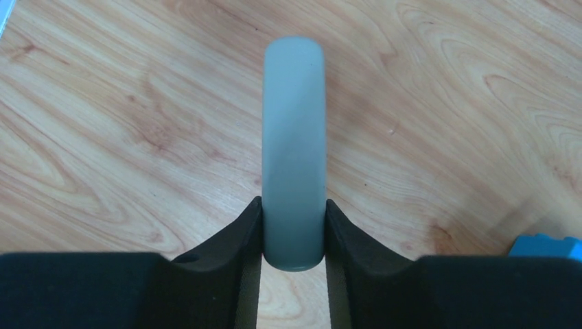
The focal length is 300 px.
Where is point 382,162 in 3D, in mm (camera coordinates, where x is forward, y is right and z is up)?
(173, 50, 3)

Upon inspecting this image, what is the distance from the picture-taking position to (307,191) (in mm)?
123

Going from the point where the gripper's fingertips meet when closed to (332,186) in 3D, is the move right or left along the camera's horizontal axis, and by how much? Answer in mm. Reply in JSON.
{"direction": "right", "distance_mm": 22}

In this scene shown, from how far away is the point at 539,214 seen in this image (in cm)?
17.2

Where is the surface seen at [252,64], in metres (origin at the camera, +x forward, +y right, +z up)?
(0.169, -0.025, 0.059)

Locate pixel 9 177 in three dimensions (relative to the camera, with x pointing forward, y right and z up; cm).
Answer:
(18.9, -18.5, -0.7)

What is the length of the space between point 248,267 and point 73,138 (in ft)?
0.50

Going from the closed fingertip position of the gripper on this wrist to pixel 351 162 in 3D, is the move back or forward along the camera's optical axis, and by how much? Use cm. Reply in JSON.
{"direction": "forward", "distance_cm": 2.5}

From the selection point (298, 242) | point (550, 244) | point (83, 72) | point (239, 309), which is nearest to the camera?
point (239, 309)

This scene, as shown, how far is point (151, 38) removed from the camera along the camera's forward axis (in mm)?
171

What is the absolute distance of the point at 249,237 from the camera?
100 mm

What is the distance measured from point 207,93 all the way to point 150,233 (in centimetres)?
9.6

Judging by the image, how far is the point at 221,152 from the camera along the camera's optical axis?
0.583 feet

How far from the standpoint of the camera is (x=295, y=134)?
125 mm

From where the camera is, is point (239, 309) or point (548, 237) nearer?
point (239, 309)

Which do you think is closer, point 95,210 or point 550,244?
point 550,244

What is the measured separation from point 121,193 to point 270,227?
4.63 inches

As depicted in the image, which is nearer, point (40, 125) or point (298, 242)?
point (298, 242)

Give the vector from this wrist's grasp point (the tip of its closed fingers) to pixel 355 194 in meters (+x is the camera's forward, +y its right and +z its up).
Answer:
(0.027, 0.036, 0.003)

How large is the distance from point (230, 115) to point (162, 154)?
0.05m

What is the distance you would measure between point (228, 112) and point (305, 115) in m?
0.07

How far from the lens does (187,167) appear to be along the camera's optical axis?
18.0cm

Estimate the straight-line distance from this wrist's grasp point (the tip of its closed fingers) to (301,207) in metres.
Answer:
0.03

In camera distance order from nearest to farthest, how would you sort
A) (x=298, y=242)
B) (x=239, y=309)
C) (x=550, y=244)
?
1. (x=239, y=309)
2. (x=298, y=242)
3. (x=550, y=244)

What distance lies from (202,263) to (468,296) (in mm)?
55

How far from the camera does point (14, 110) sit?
182 millimetres

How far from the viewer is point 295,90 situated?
12.6cm
